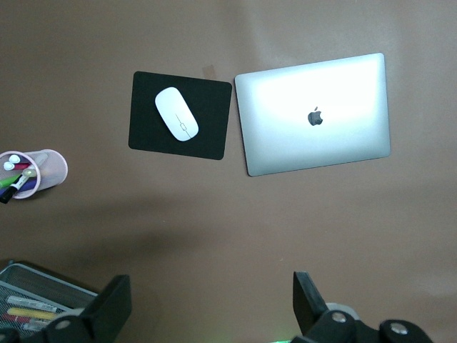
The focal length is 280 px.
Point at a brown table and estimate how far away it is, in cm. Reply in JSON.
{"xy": [214, 229], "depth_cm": 61.9}
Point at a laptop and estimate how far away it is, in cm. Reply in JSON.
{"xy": [314, 114], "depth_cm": 57.1}
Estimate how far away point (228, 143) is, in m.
0.589
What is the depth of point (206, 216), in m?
0.614
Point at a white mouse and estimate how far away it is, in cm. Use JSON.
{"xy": [176, 114], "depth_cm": 56.4}
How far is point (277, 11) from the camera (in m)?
0.548
